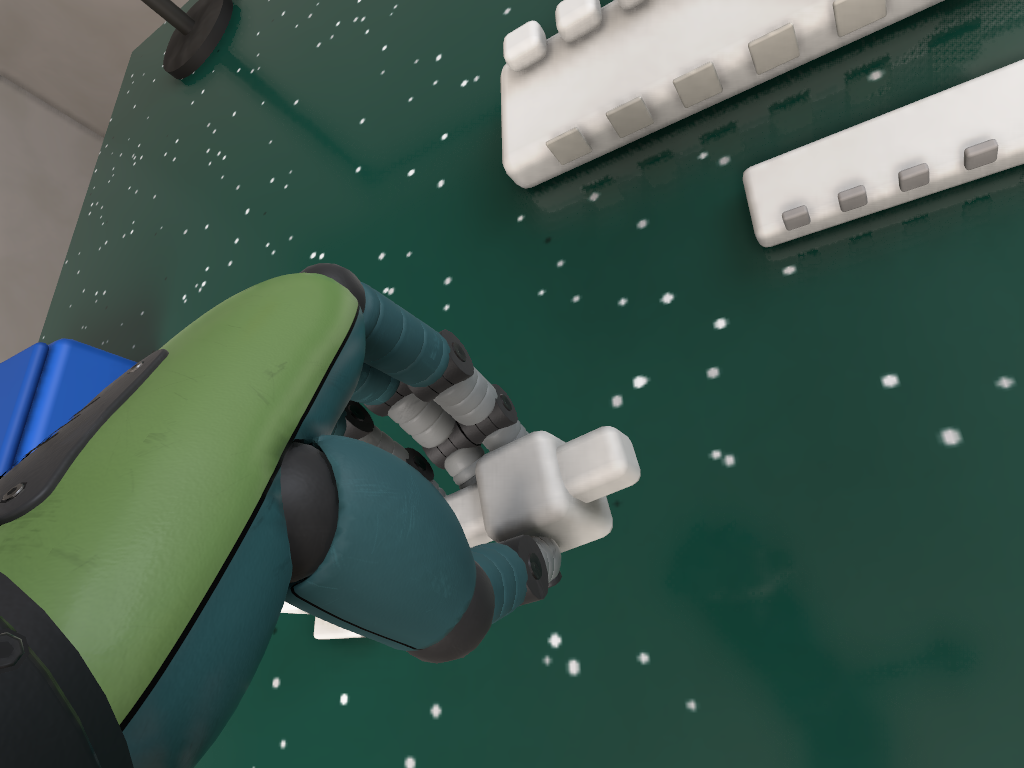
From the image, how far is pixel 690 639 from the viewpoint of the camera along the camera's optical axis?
274mm

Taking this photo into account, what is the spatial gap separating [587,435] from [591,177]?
0.882ft

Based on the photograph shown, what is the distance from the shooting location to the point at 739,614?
10.51 inches

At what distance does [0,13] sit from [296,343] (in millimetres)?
3558

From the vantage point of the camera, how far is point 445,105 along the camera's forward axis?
0.514 meters

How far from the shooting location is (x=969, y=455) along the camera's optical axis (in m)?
0.242

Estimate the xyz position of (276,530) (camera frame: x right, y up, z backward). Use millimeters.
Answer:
(-33, -20, -86)

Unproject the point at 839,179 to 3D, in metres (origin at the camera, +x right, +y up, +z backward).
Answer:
(0.154, 0.096, -0.291)

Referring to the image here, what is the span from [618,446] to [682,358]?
0.542 feet

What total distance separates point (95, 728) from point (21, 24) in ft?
11.819

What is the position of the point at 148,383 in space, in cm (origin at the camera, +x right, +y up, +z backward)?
(-5.6, 0.0, -9.5)

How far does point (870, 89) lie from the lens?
1.033 feet

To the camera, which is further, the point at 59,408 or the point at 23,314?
the point at 23,314

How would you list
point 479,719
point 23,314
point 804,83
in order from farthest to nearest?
1. point 23,314
2. point 804,83
3. point 479,719

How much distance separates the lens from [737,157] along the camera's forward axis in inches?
13.55

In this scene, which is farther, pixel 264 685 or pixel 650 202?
pixel 264 685

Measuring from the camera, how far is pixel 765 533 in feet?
0.893

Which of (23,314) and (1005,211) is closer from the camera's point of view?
(1005,211)

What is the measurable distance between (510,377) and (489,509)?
0.205 m

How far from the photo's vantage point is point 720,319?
12.50 inches

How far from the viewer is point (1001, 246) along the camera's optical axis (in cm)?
26.0

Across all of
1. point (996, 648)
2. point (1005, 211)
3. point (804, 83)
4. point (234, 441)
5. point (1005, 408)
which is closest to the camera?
point (234, 441)

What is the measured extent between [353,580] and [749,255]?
0.284 metres
